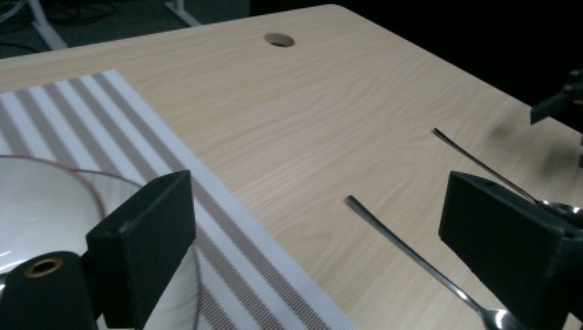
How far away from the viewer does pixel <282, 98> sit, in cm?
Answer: 36.4 cm.
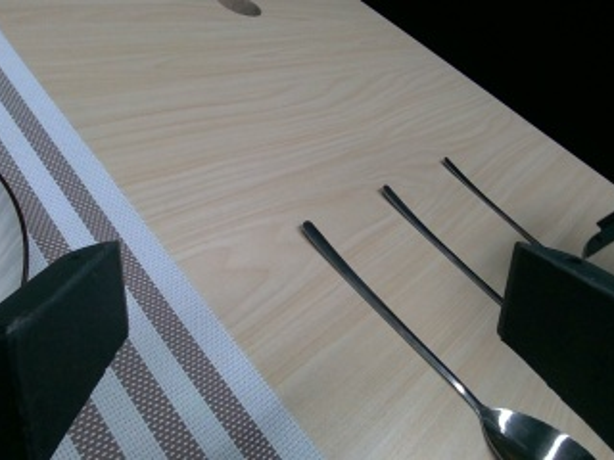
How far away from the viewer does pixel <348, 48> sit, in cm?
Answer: 46.6 cm.
